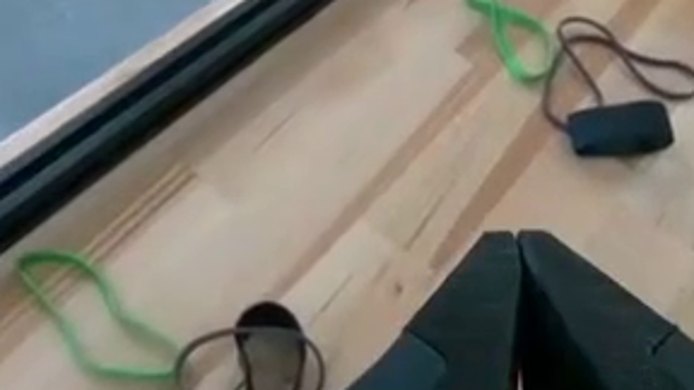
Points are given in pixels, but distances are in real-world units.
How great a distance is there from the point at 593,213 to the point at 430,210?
7.9cm

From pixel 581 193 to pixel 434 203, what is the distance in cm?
7.3

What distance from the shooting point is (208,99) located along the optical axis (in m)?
0.38

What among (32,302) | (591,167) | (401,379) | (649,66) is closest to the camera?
(401,379)

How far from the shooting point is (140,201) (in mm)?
344

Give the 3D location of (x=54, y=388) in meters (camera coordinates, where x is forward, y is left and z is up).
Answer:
(0.298, 0.102, -0.068)

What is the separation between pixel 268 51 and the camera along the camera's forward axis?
0.40 m

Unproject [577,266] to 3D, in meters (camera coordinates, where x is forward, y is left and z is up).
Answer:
(0.091, -0.027, -0.008)

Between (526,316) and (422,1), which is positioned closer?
(526,316)

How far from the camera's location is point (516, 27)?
1.399 ft

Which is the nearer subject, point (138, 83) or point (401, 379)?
point (401, 379)

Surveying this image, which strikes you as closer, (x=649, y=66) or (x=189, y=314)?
(x=189, y=314)

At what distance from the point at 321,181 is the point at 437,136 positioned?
6.3 centimetres

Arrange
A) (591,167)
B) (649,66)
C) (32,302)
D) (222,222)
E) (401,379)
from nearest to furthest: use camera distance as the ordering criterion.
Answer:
(401,379) < (32,302) < (222,222) < (591,167) < (649,66)

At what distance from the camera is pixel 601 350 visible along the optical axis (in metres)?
0.07

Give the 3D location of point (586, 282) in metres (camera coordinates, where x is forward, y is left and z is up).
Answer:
(0.085, -0.027, -0.010)

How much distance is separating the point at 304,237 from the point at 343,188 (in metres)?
0.03

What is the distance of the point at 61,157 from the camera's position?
33.2 centimetres

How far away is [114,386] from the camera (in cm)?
30.0

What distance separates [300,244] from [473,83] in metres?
0.13

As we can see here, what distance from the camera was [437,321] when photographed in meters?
0.08

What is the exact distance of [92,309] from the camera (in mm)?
316

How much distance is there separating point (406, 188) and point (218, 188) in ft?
0.27
